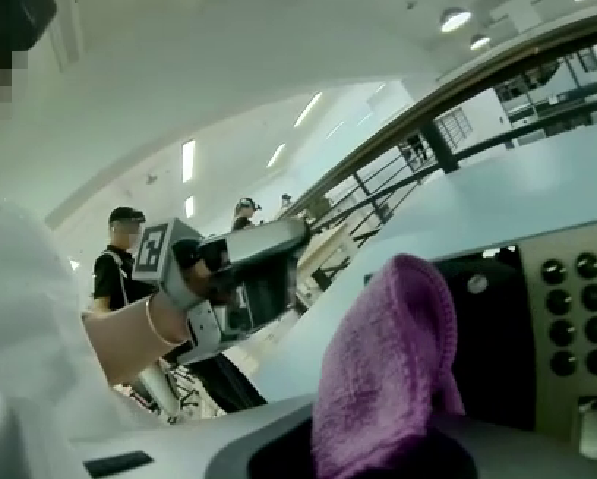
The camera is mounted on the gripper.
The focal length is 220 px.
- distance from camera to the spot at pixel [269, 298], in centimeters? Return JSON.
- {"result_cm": 24.3}
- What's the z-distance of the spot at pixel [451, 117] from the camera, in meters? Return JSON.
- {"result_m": 4.807}
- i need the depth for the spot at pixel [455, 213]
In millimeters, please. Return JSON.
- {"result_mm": 385}
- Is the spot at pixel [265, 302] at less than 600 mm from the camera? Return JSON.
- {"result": true}
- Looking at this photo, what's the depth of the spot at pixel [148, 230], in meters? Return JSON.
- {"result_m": 0.238}
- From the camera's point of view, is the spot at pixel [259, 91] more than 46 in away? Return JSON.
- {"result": true}
